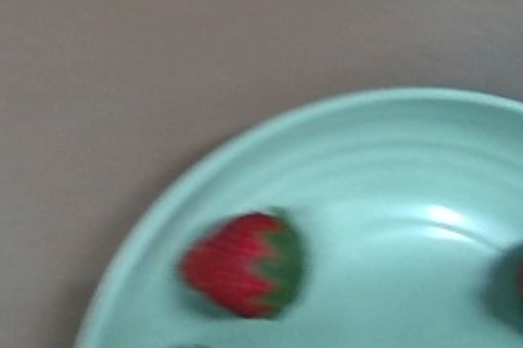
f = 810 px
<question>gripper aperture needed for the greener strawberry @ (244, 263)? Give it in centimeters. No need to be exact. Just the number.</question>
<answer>3</answer>
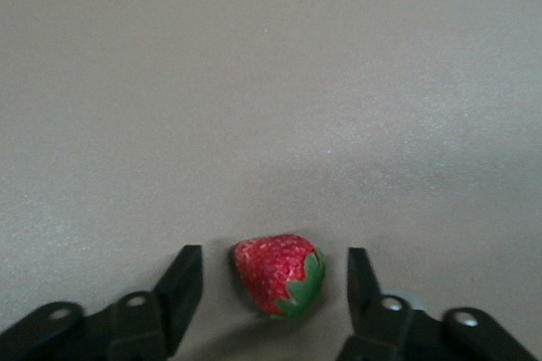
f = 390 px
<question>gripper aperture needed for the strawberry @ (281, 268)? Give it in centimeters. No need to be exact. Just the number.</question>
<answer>3</answer>
